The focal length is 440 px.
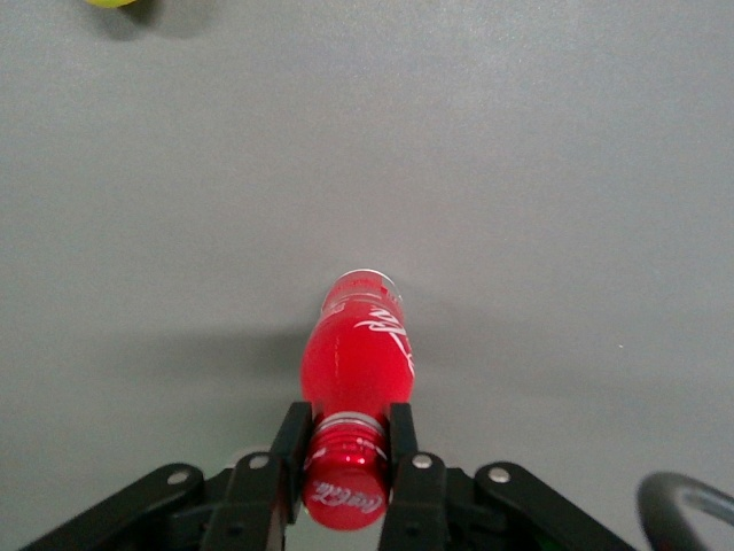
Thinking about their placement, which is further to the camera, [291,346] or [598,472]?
[598,472]

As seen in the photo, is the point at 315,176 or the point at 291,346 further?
the point at 291,346

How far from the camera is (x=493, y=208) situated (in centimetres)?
29.5

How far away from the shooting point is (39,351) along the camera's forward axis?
30.5 centimetres

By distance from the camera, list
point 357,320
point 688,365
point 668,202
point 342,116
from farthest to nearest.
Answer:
point 688,365 > point 668,202 > point 342,116 > point 357,320

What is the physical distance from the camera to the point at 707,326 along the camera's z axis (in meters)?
0.32

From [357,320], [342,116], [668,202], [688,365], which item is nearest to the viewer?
[357,320]

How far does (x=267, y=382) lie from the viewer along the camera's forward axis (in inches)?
12.46

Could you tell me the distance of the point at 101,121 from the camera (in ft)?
0.90

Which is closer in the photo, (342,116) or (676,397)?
(342,116)

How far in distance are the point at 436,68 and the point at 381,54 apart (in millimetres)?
35

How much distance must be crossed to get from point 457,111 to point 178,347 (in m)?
0.25

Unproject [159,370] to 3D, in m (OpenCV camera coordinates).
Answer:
(-0.150, 0.067, 0.311)

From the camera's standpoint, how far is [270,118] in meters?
0.28

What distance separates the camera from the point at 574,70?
27.8cm

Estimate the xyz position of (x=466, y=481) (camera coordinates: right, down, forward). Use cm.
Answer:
(2.3, 5.1, 10.8)

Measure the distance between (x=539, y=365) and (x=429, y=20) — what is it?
0.802 feet

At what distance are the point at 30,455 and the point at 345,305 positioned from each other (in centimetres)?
29.2

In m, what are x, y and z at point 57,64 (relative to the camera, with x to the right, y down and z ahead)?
(-0.190, -0.128, 0.265)

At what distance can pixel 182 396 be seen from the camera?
1.038 ft

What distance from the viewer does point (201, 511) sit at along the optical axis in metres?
0.08

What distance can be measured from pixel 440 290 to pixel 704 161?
7.75 inches

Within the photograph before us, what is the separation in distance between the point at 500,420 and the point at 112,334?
0.29 meters
